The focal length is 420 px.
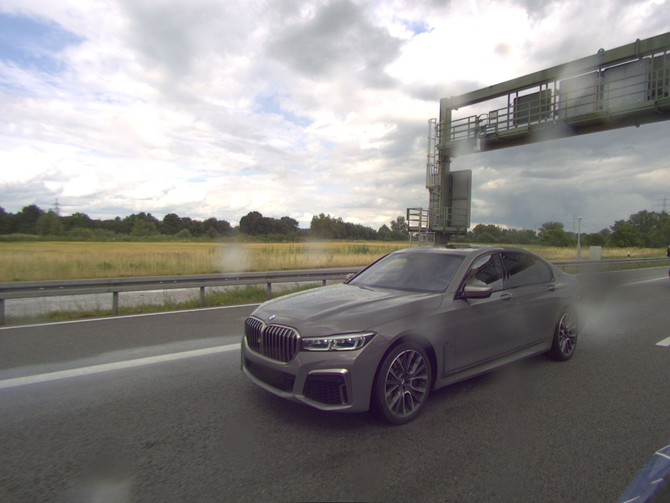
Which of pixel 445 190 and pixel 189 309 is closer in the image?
pixel 189 309

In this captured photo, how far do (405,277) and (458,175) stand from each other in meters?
18.2

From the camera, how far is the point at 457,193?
2273cm

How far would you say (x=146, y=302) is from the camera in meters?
10.7

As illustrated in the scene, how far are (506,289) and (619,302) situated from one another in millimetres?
8751

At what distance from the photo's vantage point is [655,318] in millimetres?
8641

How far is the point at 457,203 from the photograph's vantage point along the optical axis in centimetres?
2274

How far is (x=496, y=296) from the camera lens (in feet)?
14.6

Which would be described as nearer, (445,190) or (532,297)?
(532,297)

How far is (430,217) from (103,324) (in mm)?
17037

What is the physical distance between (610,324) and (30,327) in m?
10.7

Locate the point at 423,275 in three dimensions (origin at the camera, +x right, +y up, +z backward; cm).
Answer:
(131, -33, -610)

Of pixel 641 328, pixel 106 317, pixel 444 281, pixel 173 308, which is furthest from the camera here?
pixel 173 308

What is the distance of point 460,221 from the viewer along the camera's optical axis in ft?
71.9

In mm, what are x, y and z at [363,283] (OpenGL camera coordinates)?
(344, -364, -4981)

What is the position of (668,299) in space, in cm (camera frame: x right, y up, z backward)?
(951, -130, -1186)

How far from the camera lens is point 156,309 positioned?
929 centimetres

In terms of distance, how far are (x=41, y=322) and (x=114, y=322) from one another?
1.34m

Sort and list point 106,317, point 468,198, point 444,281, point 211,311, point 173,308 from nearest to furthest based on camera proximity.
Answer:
point 444,281
point 106,317
point 211,311
point 173,308
point 468,198

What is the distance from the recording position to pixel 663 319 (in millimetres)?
8578

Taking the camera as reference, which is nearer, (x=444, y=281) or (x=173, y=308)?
(x=444, y=281)

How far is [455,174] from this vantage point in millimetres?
22834

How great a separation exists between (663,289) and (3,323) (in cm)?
1877
